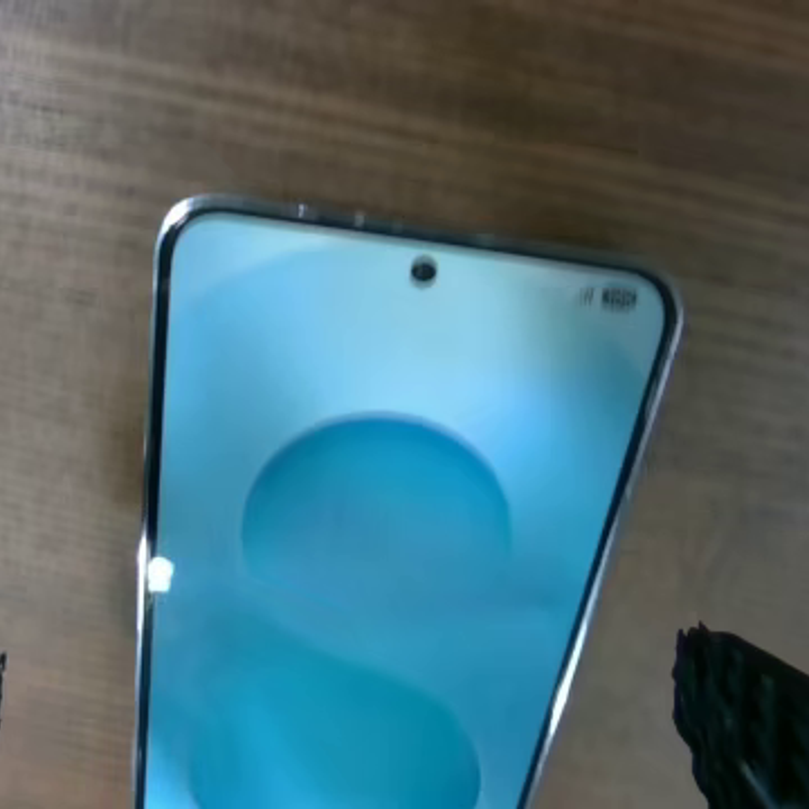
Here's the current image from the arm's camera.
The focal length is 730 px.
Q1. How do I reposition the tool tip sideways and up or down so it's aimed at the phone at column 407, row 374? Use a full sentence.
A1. The sideways and vertical offset from the gripper's axis to the phone is 0.9 cm right and 3.0 cm up.

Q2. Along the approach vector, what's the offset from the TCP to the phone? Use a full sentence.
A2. Counting only the direction the gripper points, the phone is ahead of the jaw tips by 2.5 cm.

